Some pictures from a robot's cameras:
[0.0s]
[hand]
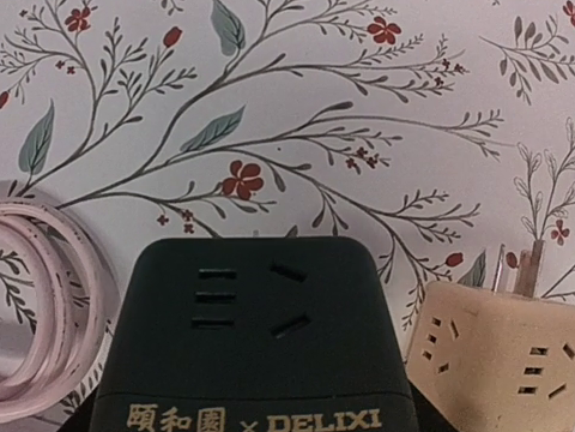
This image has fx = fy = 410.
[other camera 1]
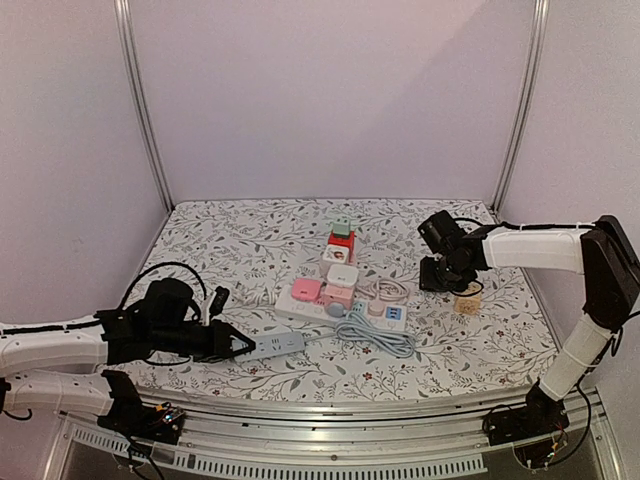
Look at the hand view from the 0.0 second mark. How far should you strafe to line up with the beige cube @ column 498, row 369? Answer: 0.073 m right
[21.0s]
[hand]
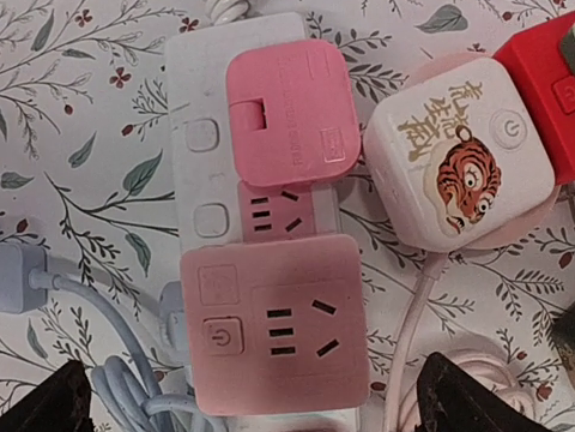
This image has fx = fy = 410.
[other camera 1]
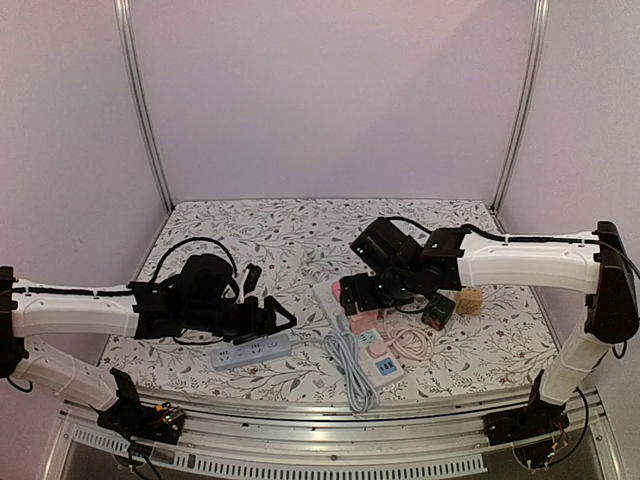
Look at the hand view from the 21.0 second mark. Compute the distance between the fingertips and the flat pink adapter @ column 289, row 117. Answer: 0.114 m
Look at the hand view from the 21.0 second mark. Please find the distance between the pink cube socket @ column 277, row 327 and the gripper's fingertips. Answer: 0.032 m
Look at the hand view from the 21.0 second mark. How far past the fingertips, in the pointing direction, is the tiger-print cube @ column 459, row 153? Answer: 0.051 m
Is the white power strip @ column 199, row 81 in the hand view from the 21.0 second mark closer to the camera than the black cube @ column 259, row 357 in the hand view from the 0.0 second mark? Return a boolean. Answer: False
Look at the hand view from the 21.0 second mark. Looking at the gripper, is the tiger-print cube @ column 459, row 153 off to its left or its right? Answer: Right
